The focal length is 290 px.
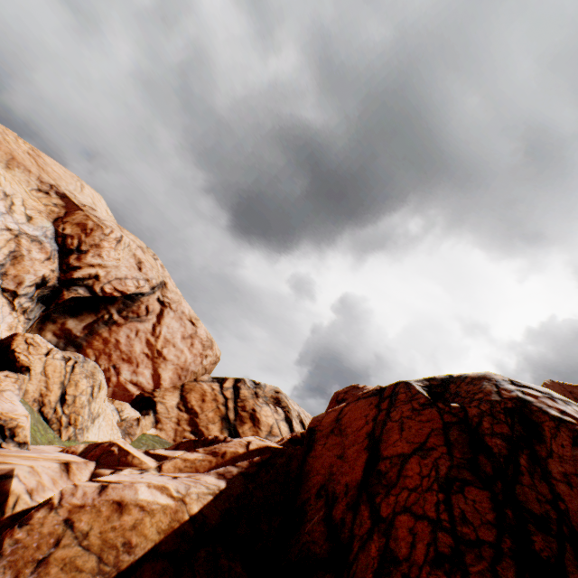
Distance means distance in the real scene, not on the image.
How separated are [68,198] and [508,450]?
147ft

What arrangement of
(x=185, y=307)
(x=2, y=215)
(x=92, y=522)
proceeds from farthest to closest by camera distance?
(x=185, y=307)
(x=2, y=215)
(x=92, y=522)

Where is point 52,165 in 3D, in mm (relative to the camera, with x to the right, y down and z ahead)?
(-31538, -16463, 38594)

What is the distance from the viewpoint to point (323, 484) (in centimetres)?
1292

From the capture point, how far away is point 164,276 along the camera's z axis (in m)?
42.2

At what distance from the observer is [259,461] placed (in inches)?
560

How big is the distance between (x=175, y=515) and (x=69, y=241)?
104 feet

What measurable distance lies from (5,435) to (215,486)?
38.2 ft

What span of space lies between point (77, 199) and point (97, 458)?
107ft

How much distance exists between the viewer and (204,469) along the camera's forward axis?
619 inches

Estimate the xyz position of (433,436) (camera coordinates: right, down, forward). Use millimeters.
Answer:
(5670, 5776, 11305)

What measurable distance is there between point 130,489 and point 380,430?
33.6 ft

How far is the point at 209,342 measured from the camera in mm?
44688

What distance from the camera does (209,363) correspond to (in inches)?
1754

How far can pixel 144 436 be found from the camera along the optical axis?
2925 centimetres

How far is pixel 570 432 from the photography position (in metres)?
10.8

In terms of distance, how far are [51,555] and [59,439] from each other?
50.4 feet

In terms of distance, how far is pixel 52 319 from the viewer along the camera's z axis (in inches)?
1238

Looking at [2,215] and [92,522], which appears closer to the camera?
[92,522]

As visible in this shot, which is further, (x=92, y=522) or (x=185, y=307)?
(x=185, y=307)

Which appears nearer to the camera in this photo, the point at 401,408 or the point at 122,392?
the point at 401,408

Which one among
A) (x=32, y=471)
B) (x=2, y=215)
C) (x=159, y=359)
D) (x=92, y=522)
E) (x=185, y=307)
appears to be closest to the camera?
(x=92, y=522)

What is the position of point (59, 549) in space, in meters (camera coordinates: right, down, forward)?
(-6.42, 7.28, 8.08)
